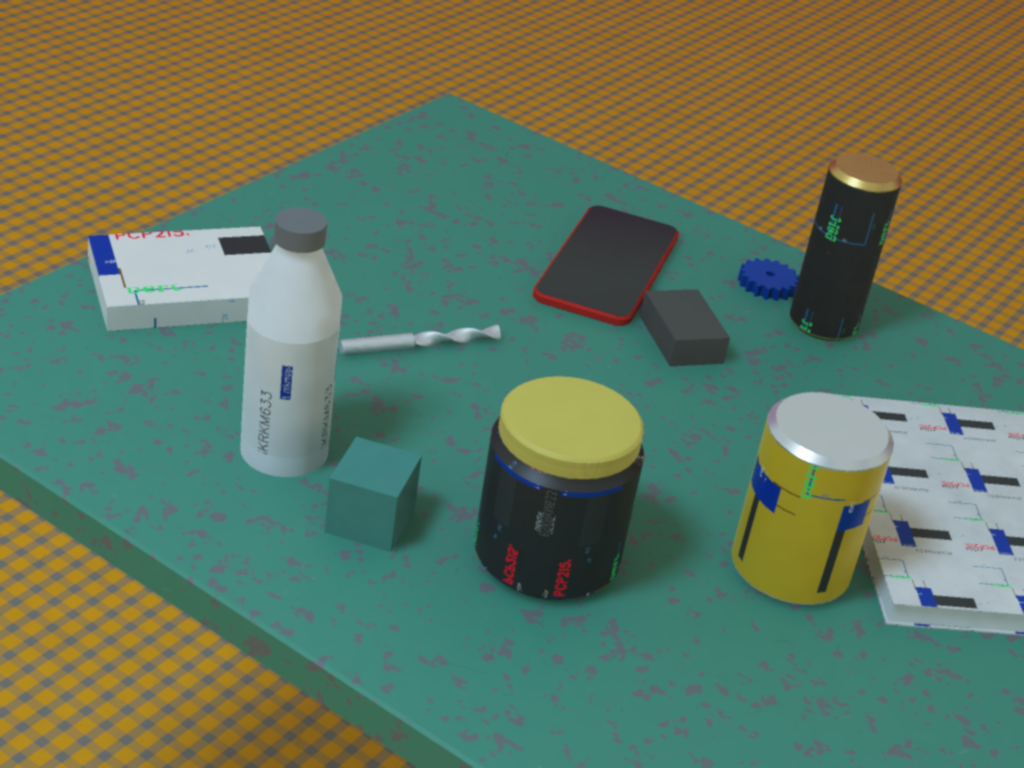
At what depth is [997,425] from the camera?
46.24 inches

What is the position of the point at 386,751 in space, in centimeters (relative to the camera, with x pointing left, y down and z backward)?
(12.6, 36.9, -170.2)

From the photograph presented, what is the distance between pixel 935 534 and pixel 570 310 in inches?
12.86

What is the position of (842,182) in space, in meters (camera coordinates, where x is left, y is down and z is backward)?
(-0.234, -0.143, -1.198)

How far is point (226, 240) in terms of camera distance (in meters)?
1.23

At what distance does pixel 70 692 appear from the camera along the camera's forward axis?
171.0cm

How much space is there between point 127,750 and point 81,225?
1017 millimetres

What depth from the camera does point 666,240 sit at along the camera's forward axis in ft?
4.41

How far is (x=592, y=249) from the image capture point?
1.32m

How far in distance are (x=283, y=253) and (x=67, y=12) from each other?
7.374 ft

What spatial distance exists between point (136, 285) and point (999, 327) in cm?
171.8

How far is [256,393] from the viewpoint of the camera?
1.02 meters

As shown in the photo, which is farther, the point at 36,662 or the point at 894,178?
the point at 36,662

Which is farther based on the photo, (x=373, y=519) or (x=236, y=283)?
(x=236, y=283)

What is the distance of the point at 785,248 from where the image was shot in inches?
54.26

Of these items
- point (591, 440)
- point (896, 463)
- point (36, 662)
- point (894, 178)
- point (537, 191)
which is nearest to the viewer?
point (591, 440)

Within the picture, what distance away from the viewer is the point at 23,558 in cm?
186.2
